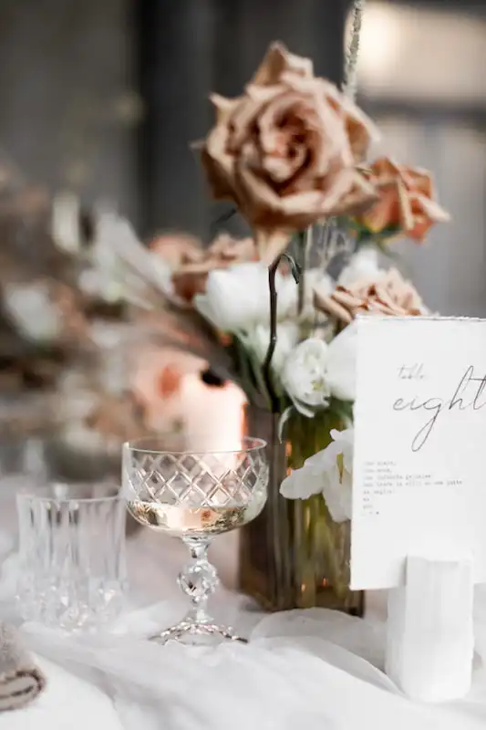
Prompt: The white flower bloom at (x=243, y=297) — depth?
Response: 32.9 in

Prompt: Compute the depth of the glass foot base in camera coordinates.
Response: 32.0 in

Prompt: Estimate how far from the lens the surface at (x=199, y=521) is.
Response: 31.5 in

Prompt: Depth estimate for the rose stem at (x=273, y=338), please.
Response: 32.0 in

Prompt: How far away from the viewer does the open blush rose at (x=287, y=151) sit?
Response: 33.3 in

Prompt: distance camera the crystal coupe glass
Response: 31.5 in

